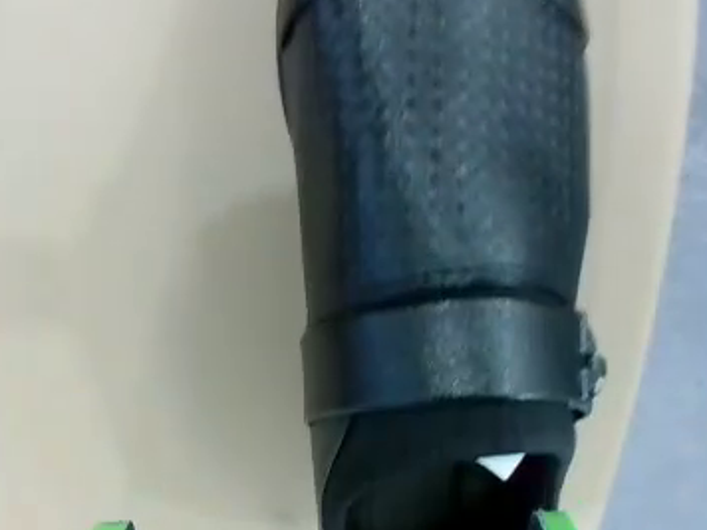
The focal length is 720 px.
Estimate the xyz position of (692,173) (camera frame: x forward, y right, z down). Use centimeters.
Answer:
(119.0, 60.2, -17.1)

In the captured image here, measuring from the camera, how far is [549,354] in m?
0.153

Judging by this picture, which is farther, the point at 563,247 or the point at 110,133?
the point at 110,133

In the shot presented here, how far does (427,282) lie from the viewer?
0.515 ft

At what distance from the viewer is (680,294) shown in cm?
128.9

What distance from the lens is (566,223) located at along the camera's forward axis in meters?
0.171

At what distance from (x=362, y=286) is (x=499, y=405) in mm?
42

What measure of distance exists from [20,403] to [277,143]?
13.9 centimetres

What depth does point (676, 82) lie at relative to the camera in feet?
0.716

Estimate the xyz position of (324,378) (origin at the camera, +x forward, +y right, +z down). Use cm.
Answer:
(17.1, -0.7, 2.7)

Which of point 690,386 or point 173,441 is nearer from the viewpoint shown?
point 173,441

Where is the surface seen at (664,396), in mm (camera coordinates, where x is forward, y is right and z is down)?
(1388, 646, 260)

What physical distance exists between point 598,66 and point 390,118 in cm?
9.0

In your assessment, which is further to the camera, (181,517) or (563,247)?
(181,517)

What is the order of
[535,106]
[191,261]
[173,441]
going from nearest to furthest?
[535,106]
[191,261]
[173,441]

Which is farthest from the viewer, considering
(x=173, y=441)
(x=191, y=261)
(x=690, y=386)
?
(x=690, y=386)

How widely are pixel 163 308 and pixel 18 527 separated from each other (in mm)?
133

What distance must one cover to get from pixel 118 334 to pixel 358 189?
0.384 ft

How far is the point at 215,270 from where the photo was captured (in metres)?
0.234

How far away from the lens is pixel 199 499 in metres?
0.276

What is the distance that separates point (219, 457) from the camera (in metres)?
0.267

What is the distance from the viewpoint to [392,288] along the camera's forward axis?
0.160 metres

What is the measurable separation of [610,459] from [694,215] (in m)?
1.083
